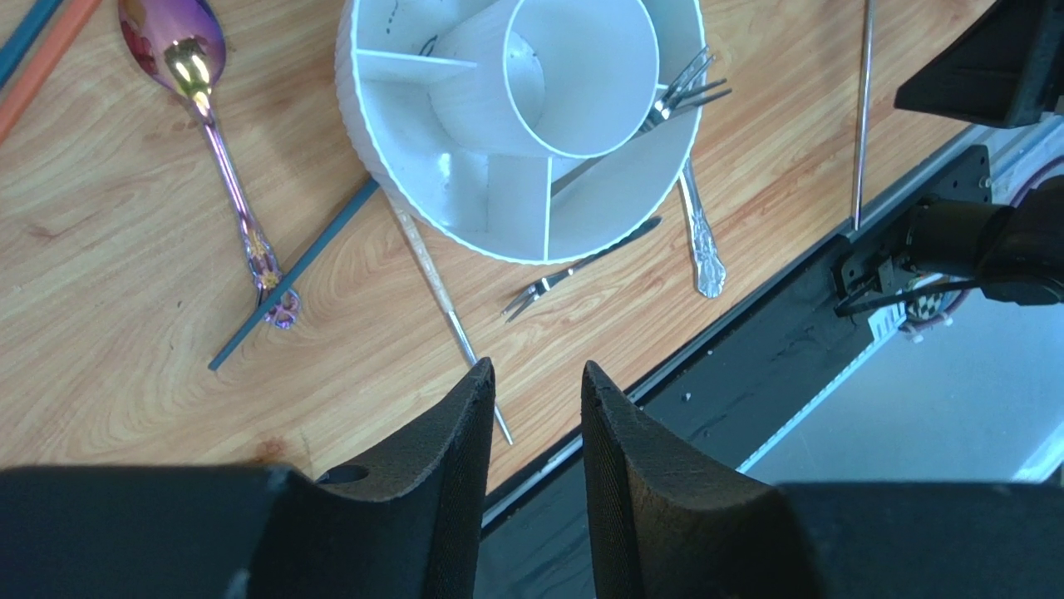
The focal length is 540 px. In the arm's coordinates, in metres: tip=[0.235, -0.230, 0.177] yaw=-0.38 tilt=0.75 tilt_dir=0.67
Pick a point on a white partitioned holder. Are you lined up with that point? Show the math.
White partitioned holder: pixel (470, 185)
Going straight down, the gripper lands at: (410, 270)
Offset right in the picture ~ 0.025 m
Offset up in the picture ~ 0.047 m
Picture right, in the arm's axes = (cos(yaw), sin(yaw)) = (cos(-0.38), sin(-0.38)) = (0.929, -0.371)
Picture up, in the arm's axes = (-sin(yaw), cos(yaw)) = (0.371, 0.929)
Move = offset right * picture right + offset up * picture up = 0.025 * (0.929, -0.371) + 0.047 * (0.371, 0.929) = (0.041, 0.034) m
Target = tip + move = (0.235, -0.230) + (0.041, 0.034) = (0.276, -0.196) m
Distance to move = sqrt(0.041**2 + 0.034**2) = 0.053 m
Lined up (within 0.02 m)? 0.053 >= 0.02, so no
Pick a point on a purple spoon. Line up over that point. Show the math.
Purple spoon: pixel (171, 30)
Going straight down, the gripper lands at: (410, 270)
Offset right in the picture ~ -0.098 m
Offset up in the picture ~ 0.110 m
Picture right, in the arm's axes = (cos(yaw), sin(yaw)) = (cos(-0.38), sin(-0.38)) = (0.929, -0.371)
Picture up, in the arm's axes = (-sin(yaw), cos(yaw)) = (0.371, 0.929)
Move = offset right * picture right + offset up * picture up = -0.098 * (0.929, -0.371) + 0.110 * (0.371, 0.929) = (-0.050, 0.139) m
Target = tip + move = (0.235, -0.230) + (-0.050, 0.139) = (0.185, -0.091) m
Distance to move = sqrt((-0.050)**2 + 0.139**2) = 0.148 m
Lined up before moving (within 0.02 m)? 0.148 >= 0.02, so no
